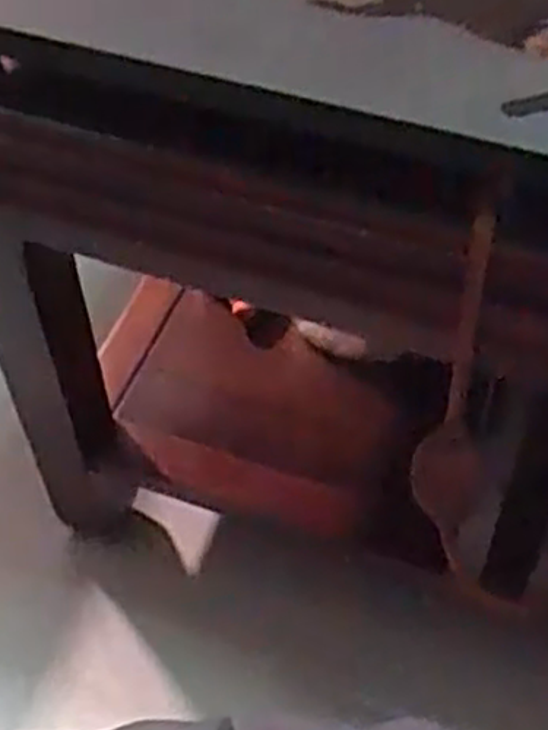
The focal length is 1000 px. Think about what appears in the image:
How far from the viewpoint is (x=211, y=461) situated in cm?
86.2

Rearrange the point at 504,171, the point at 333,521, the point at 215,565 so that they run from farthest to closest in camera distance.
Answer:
the point at 215,565, the point at 333,521, the point at 504,171

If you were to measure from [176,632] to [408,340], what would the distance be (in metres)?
0.51

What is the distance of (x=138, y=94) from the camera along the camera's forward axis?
1.635 feet

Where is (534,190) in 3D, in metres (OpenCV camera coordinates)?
(0.125, -0.083, 0.469)

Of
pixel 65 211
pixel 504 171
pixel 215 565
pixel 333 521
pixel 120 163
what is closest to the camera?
pixel 504 171

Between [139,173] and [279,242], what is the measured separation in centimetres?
8.6

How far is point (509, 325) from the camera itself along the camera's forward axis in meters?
0.54

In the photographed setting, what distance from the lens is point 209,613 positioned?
3.165ft

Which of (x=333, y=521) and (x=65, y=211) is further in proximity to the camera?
(x=333, y=521)

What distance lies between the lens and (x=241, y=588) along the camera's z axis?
0.96m

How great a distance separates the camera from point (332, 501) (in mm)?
845

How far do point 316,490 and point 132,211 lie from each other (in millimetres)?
358

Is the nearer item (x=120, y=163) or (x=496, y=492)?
(x=120, y=163)

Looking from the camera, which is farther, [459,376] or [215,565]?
[215,565]

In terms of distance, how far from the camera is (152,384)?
3.056ft

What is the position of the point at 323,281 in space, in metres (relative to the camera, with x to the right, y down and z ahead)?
(0.029, -0.048, 0.568)

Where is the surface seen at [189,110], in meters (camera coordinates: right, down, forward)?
(-0.042, -0.128, 0.495)

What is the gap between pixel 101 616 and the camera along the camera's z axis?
3.234 feet

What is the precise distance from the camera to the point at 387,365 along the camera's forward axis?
888mm

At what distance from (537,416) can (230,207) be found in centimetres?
22.0

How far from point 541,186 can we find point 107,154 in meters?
0.23

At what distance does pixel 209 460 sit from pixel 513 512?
0.29 meters
